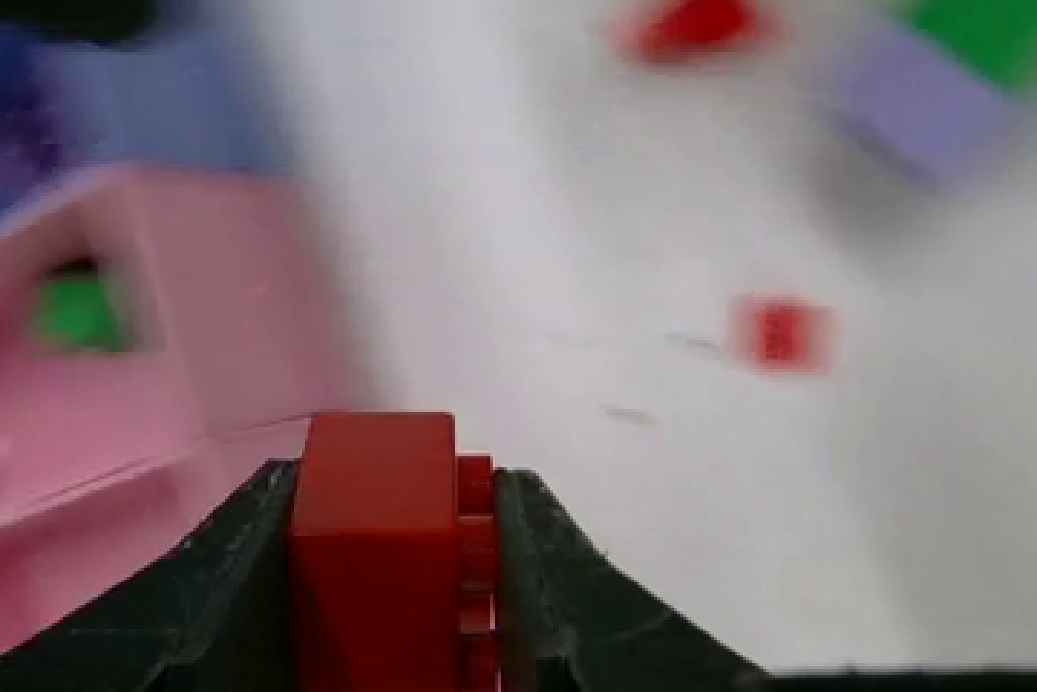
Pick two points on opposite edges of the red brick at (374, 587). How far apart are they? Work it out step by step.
Actual size ≈ 1.8 cm
Endpoints: (296, 589), (500, 585)
Size in the image = √((500 − 296)² + (589 − 585)²) = 204 px
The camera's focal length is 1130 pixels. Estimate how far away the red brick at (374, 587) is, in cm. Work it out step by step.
Depth = focal length × actual size / size in the image = 1130 × 1.8 / 204 = 10.0 cm
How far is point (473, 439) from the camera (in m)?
0.325
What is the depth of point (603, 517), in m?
0.308
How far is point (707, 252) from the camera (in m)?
0.288
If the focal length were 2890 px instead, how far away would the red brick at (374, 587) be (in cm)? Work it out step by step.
Depth = focal length × actual size / size in the image = 2890 × 1.8 / 204 = 25.5 cm
